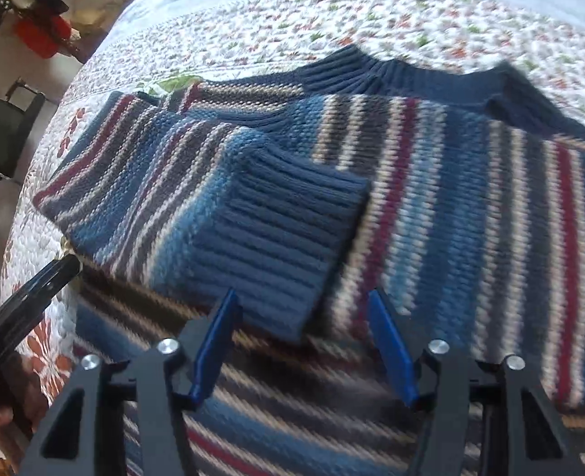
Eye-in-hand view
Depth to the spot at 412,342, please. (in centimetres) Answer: 7.8 centimetres.
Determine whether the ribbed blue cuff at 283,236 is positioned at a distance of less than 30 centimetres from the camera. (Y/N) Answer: Y.
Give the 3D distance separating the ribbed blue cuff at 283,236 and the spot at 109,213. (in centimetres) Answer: 15.5 centimetres.
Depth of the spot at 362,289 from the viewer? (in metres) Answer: 0.129 metres.
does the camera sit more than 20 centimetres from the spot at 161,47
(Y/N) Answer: Y.
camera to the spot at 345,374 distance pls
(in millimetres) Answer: 125 millimetres.
